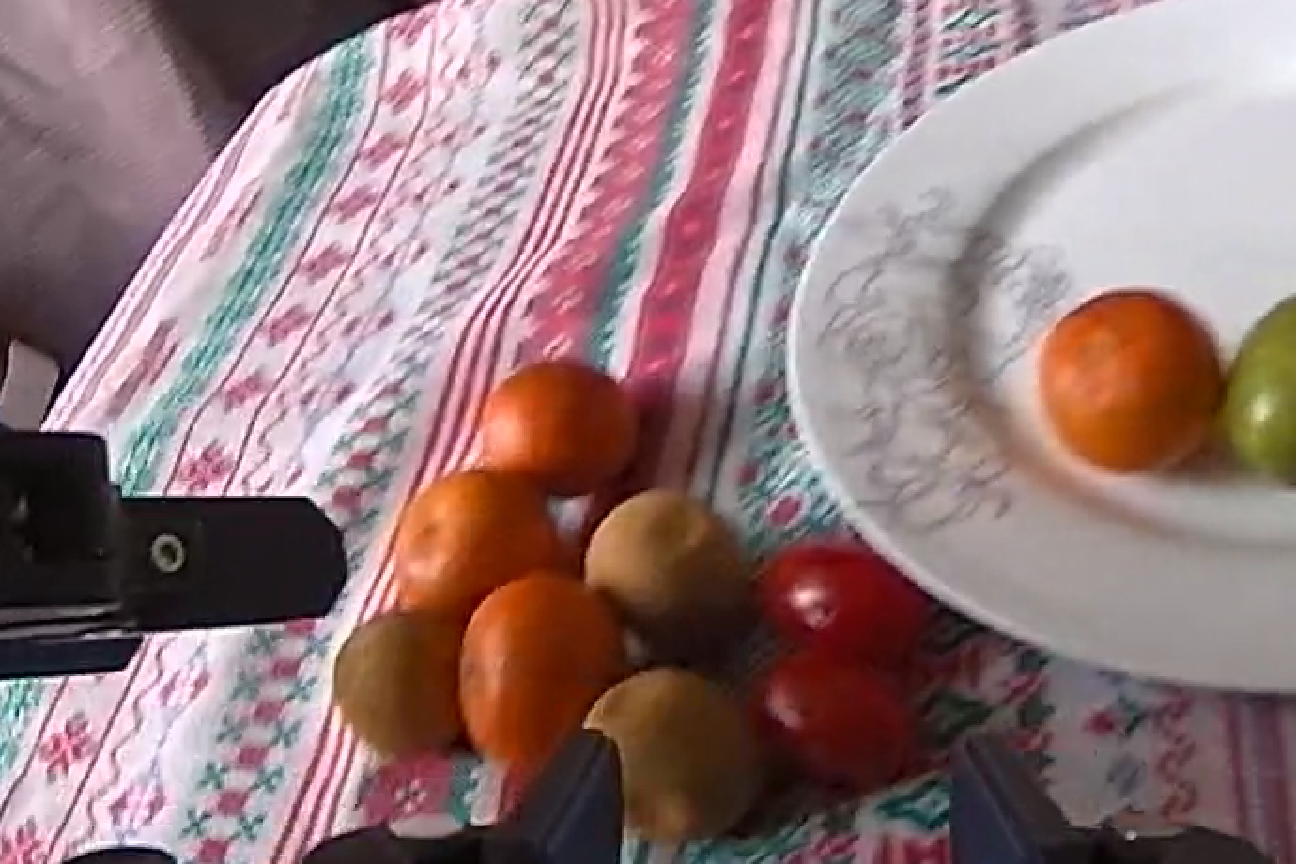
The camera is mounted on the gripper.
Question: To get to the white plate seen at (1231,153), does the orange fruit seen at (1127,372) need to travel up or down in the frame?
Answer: Up

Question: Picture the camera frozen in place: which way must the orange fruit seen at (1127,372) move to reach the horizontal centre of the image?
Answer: Left

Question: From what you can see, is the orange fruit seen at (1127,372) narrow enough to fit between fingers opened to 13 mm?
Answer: No

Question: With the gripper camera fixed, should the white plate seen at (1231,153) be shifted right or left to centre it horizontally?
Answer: Left

